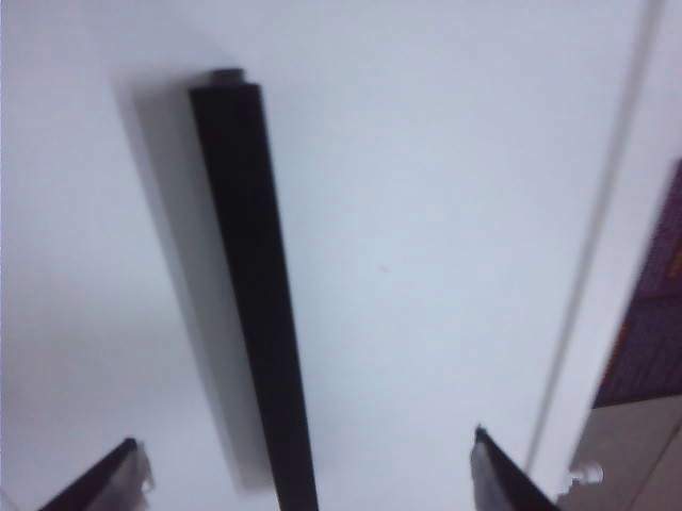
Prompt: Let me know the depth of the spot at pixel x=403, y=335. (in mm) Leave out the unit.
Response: 152

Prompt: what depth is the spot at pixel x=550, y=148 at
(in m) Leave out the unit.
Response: 0.124

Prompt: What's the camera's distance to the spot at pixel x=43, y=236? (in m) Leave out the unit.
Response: 0.115

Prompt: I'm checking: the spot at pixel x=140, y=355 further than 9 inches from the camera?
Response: no

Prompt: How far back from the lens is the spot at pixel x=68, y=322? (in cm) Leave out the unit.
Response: 12.9

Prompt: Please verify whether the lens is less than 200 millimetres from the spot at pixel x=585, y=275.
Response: yes

